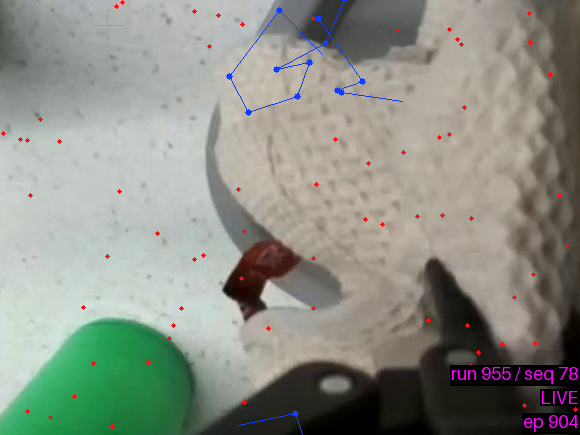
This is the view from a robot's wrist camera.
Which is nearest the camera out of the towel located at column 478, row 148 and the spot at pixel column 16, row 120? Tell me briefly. It looks like the towel located at column 478, row 148 is nearer.
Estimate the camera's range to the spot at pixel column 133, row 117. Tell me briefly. The depth is 0.313 meters.
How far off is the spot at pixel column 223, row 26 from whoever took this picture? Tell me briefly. The depth is 0.286 meters.
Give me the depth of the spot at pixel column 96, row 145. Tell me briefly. 0.323 meters.
